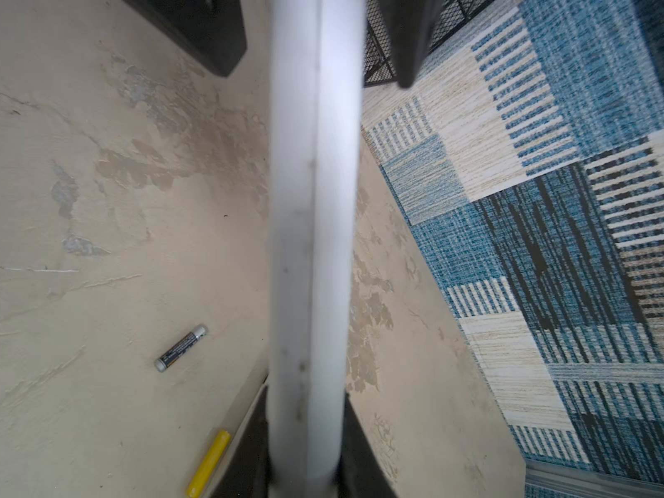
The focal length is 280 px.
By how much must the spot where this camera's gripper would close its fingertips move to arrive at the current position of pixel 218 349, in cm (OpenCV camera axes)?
(-8.9, 3.4, 14.5)

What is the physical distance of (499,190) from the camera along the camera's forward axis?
0.495m

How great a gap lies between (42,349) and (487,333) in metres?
0.672

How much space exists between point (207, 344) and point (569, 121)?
20.82 inches

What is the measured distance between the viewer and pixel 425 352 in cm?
48.2

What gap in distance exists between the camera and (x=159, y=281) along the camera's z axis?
218 mm

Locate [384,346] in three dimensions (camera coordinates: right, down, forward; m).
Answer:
(0.072, 0.129, 0.411)

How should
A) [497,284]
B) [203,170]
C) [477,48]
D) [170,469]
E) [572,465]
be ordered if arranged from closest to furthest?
[170,469], [203,170], [477,48], [497,284], [572,465]

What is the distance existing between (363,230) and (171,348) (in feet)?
1.019

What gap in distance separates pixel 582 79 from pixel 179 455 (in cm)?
59.3

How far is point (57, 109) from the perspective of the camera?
7.59 inches

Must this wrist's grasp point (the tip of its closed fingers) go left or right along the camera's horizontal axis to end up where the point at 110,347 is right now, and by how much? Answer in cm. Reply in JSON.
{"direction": "left", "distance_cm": 14.7}

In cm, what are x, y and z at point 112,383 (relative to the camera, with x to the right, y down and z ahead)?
(-15.3, 8.8, 18.0)

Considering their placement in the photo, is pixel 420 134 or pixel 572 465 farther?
pixel 572 465

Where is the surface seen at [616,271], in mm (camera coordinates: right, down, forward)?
(418, 31, 466)

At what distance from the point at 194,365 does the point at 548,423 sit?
0.713 metres

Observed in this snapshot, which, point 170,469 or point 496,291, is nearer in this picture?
point 170,469

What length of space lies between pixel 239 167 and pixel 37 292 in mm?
201

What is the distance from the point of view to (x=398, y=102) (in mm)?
509

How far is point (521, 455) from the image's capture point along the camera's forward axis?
680mm

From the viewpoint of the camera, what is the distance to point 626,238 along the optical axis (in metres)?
0.445

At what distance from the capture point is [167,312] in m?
0.217

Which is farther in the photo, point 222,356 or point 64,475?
point 222,356

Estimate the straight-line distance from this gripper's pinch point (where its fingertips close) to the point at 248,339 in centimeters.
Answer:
18.4

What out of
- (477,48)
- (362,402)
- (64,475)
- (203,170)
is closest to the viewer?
(64,475)

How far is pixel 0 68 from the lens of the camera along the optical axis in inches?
6.86

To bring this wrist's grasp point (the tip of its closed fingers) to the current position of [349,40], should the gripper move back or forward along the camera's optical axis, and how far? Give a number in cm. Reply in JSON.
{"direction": "back", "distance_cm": 4.9}
